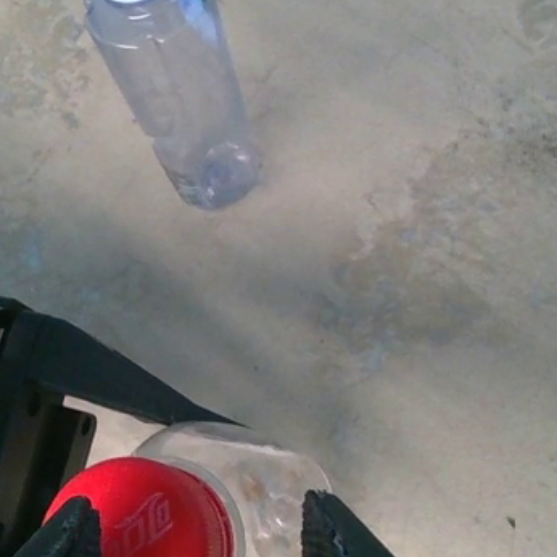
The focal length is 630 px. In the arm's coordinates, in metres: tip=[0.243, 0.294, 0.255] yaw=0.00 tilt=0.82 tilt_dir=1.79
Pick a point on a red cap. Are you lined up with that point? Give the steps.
Red cap: at (144, 551)
Where the gripper would land, going straight down: (210, 528)
Gap right in the image ≈ -0.010 m
Gap up in the image ≈ -0.004 m
Image right, in the arm's axes = (cos(yaw), sin(yaw)) = (cos(0.00), sin(0.00)) = (1.000, 0.000)
Image up, in the arm's axes = (-sin(yaw), cos(yaw)) = (0.000, 1.000)
Move = gap right * image right + gap up * image up = -0.010 * (1.000, 0.000) + (-0.004) * (0.000, 1.000) = (-0.010, -0.004) m
Goal = tip + move = (0.243, 0.294) + (-0.010, -0.004) = (0.233, 0.290) m
Distance to move = sqrt((-0.010)^2 + (-0.004)^2) = 0.011 m
Lined up (within 0.02 m)? 0.011 < 0.02, so yes
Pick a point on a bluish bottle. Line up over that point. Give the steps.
Bluish bottle: at (169, 74)
Where the gripper would land, going straight down: (210, 528)
Gap right in the image ≈ -0.041 m
Gap up in the image ≈ 0.183 m
Image right, in the arm's axes = (cos(yaw), sin(yaw)) = (cos(0.00), sin(0.00)) = (1.000, 0.000)
Image up, in the arm's axes = (-sin(yaw), cos(yaw)) = (0.000, 1.000)
Move = gap right * image right + gap up * image up = -0.041 * (1.000, 0.000) + 0.183 * (0.000, 1.000) = (-0.041, 0.183) m
Goal = tip + move = (0.243, 0.294) + (-0.041, 0.183) = (0.202, 0.477) m
Distance to move = sqrt((-0.041)^2 + 0.183^2) = 0.188 m
Lined up before moving (within 0.02 m)? 0.188 >= 0.02, so no
